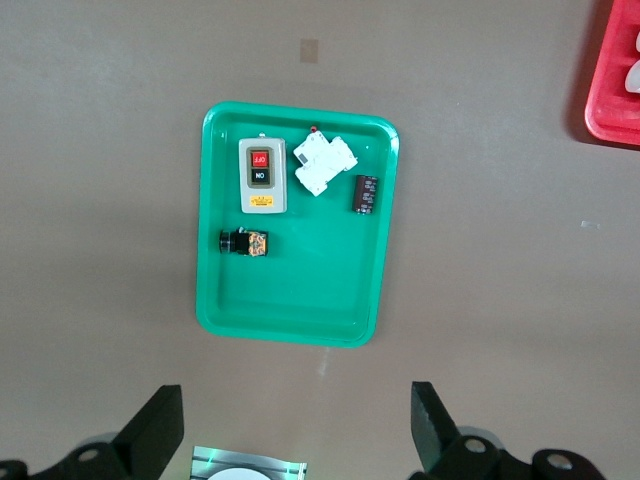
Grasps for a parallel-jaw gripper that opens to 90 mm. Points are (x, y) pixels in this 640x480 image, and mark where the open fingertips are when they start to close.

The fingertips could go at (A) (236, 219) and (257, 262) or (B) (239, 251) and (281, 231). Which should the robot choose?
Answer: A

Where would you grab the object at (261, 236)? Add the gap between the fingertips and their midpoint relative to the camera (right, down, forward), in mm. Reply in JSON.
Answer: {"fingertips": [[244, 257], [248, 220]], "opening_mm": 56, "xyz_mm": [-111, -7, 562]}

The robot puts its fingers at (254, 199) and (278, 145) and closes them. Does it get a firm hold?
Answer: No

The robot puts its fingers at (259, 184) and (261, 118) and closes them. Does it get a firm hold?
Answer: No

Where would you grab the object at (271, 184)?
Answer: [[236, 175], [294, 175]]

